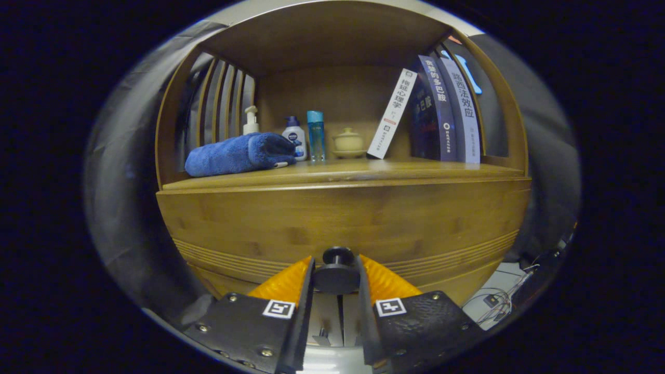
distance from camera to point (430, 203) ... 13.8 centimeters
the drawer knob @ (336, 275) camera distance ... 11.1 centimeters
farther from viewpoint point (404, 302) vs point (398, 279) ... point (398, 279)
